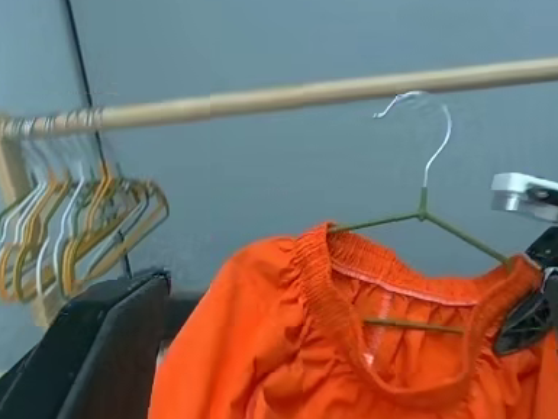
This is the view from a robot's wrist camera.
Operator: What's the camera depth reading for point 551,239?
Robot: 39.9cm
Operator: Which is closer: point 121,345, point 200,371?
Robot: Point 121,345
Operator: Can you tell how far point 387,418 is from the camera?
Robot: 37.6cm
